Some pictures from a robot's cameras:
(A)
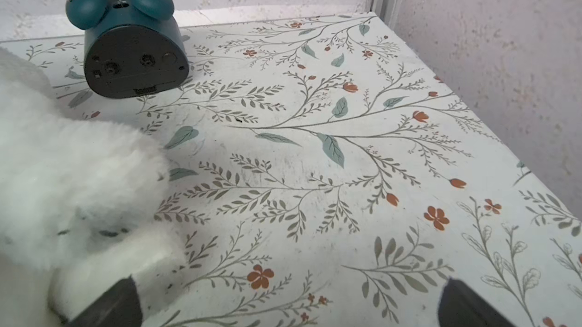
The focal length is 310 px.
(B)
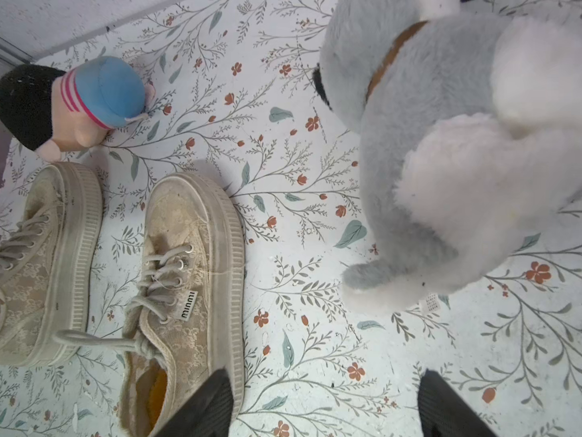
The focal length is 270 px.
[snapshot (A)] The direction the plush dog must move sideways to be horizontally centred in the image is right.
